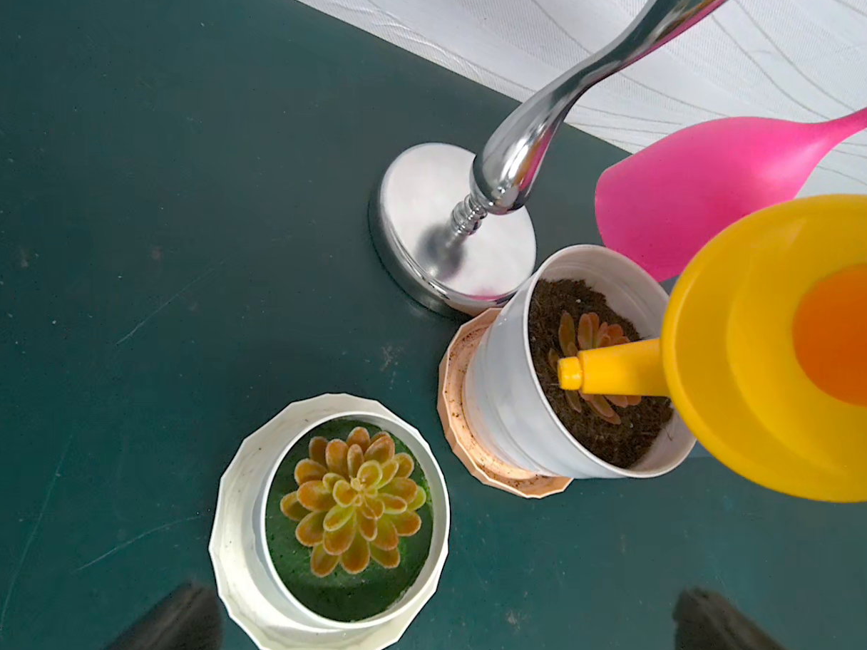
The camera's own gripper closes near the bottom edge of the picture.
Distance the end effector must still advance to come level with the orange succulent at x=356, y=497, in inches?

3.9 inches

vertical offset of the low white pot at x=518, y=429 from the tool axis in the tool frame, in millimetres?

74 millimetres down

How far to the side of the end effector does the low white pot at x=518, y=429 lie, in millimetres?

40 millimetres right

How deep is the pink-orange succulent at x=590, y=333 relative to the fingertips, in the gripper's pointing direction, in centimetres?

19.2 centimetres

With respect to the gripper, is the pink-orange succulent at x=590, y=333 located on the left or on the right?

right

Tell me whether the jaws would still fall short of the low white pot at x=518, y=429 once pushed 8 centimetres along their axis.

yes

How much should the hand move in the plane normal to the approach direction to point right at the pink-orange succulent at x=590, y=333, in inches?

3.3 inches right, 1.4 inches down

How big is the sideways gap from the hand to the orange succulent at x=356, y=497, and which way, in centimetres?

4.0 centimetres left

